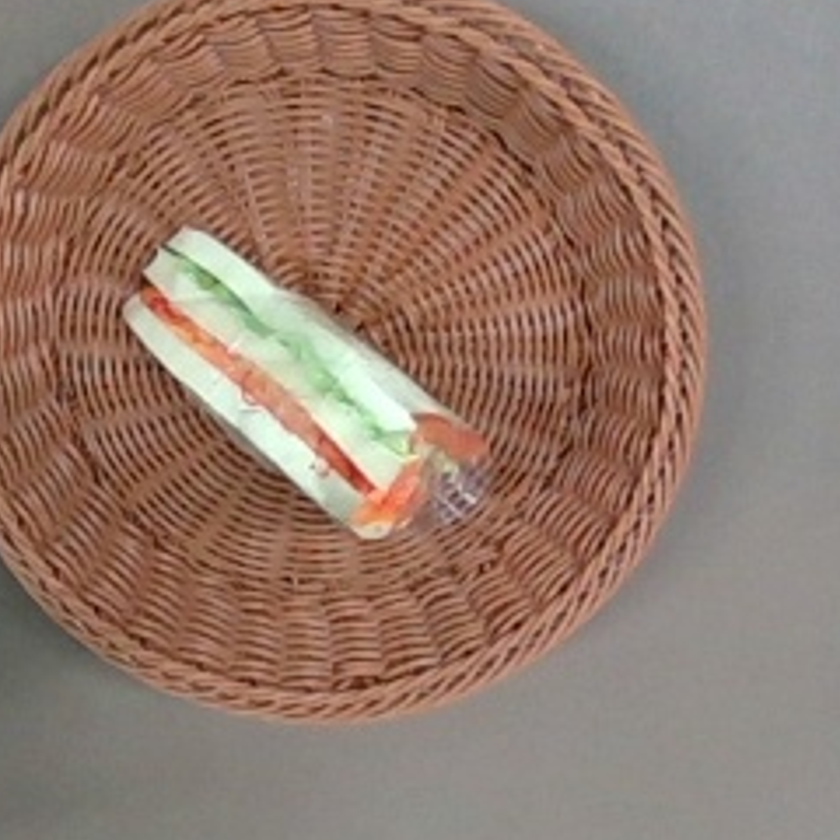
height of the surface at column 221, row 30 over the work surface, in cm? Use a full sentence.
Measured up from the work surface, the surface at column 221, row 30 is at 4.9 centimeters.

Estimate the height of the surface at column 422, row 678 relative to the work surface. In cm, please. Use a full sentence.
Measured up from the work surface, the surface at column 422, row 678 is at 5.5 centimeters.

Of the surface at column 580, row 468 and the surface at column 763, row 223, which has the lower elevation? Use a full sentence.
Of the surface at column 580, row 468 and the surface at column 763, row 223, the surface at column 763, row 223 is lower.

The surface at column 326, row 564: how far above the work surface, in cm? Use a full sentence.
Measured up from the work surface, the surface at column 326, row 564 is at 1.6 centimeters.

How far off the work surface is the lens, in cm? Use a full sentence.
The lens's height over the work surface is 56.4 centimeters.

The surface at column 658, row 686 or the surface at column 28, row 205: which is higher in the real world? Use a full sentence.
Of the surface at column 658, row 686 and the surface at column 28, row 205, the surface at column 28, row 205 is higher.

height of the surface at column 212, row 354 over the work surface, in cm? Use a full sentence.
Measured up from the work surface, the surface at column 212, row 354 is at 7.5 centimeters.

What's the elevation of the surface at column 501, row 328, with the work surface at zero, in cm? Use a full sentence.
Measured up from the work surface, the surface at column 501, row 328 is at 1.6 centimeters.

